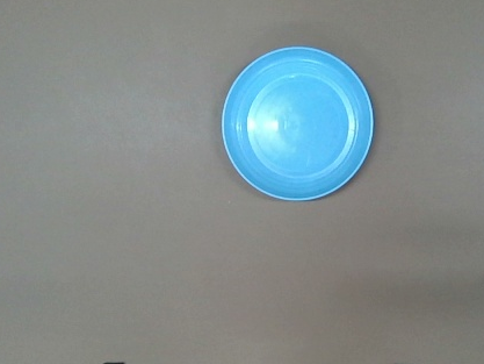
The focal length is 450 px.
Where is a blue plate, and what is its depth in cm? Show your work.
Location: (296, 122)
Edge pixels: (221, 123), (374, 123)
Apparent size = 374 - 221 = 153 px
Real size: about 20.2 cm
Depth = focal length * real size / apparent size = 450 * 20.2 / 153 = 59.4 cm
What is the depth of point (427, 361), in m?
0.649
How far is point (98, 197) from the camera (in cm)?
64.1
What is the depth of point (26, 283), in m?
0.662
